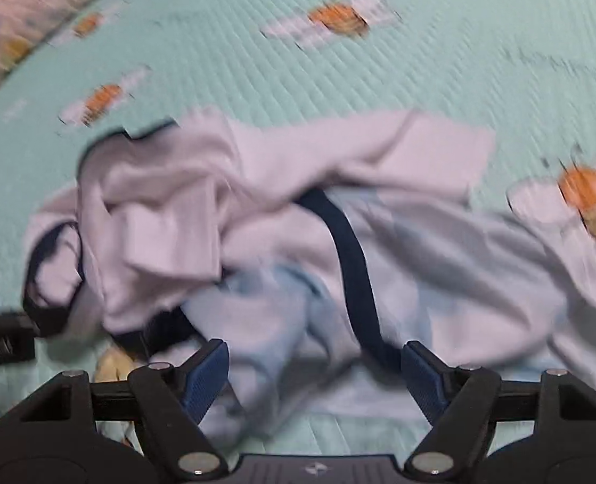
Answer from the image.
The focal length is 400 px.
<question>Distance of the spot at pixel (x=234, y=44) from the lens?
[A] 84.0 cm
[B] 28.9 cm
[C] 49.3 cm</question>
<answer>C</answer>
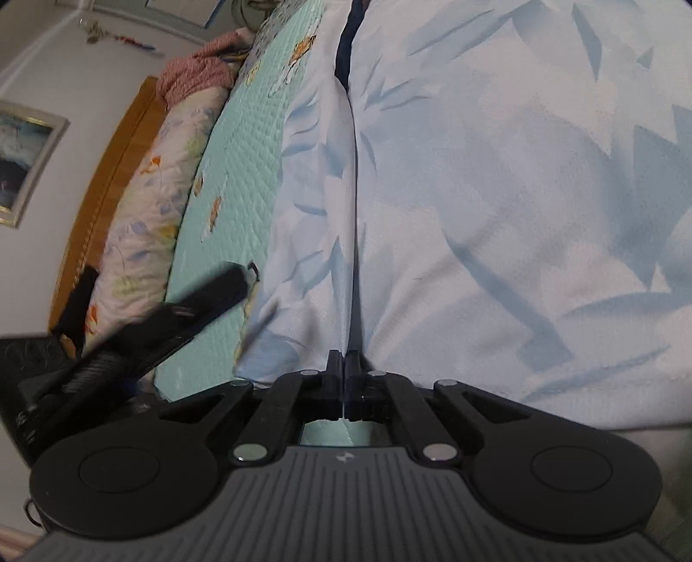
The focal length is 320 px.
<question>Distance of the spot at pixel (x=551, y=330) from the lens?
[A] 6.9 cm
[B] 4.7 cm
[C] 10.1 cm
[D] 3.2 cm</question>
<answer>C</answer>
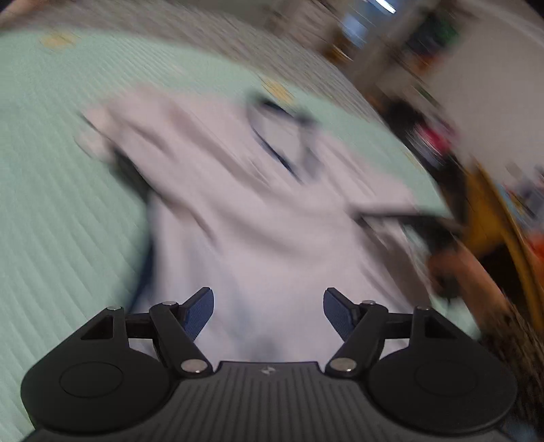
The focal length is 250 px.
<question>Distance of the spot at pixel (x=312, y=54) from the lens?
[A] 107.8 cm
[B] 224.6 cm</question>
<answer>A</answer>
